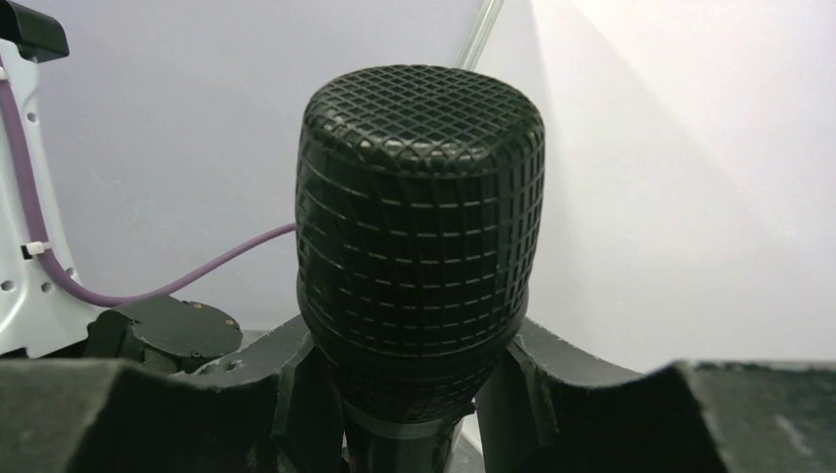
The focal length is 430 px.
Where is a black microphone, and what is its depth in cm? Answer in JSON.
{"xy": [422, 145], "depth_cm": 5.8}
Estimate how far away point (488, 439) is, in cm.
10.7
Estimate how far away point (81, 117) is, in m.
0.578
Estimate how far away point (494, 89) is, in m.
0.072
